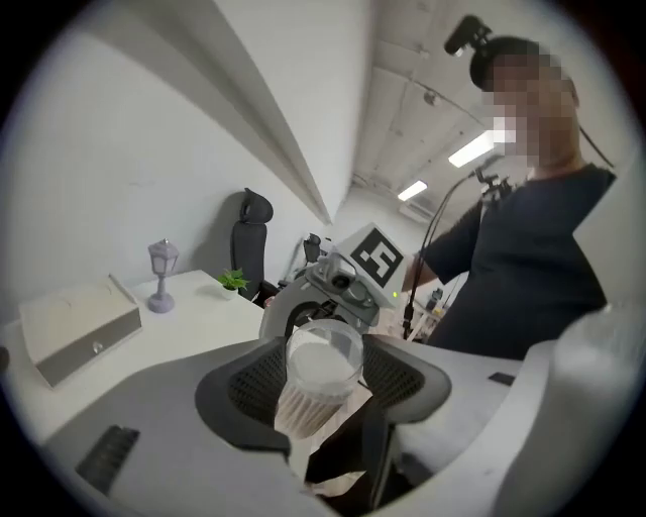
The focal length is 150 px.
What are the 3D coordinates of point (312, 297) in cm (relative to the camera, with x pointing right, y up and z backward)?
(-1.2, -3.9, -15.3)

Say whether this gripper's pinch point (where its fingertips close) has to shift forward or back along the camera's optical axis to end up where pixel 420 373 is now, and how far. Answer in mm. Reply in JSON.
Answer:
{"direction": "back", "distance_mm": 55}

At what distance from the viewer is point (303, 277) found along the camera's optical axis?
16.1cm

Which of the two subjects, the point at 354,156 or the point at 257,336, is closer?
the point at 257,336

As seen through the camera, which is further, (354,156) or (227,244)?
(354,156)

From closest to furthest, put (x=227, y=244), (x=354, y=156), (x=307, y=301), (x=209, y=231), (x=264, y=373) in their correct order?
(x=264, y=373), (x=307, y=301), (x=209, y=231), (x=227, y=244), (x=354, y=156)

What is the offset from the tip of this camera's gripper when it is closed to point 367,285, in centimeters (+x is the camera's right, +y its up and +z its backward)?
(3.9, 2.6, -5.0)

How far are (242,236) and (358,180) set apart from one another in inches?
166.76

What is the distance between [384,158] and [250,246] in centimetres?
329.7

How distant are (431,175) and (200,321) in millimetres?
3839

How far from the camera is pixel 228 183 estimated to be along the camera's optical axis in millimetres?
590

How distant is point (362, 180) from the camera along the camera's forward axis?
3.915m

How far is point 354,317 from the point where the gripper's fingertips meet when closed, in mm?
63

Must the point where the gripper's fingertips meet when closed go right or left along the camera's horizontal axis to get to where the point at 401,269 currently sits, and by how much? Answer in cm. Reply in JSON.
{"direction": "right", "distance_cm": 8.3}

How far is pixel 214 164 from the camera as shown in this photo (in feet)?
1.530

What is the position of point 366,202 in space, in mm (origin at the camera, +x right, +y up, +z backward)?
(1273, 1713, -4288)

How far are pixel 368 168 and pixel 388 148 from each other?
0.902 metres

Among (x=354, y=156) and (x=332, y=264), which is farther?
(x=354, y=156)

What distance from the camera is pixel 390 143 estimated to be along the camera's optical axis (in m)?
2.258

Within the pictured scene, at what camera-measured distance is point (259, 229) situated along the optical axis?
88.7 cm

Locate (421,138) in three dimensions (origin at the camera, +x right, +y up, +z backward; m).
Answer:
(1.557, 1.942, -1.805)

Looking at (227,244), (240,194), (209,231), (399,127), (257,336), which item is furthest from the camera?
(399,127)

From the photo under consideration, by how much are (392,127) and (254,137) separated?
246.8 cm

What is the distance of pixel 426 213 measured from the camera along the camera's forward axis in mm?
3634

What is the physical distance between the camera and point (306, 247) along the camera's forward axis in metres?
2.239

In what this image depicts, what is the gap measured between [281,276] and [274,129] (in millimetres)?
1877

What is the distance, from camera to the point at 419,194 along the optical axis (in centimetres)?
341.1
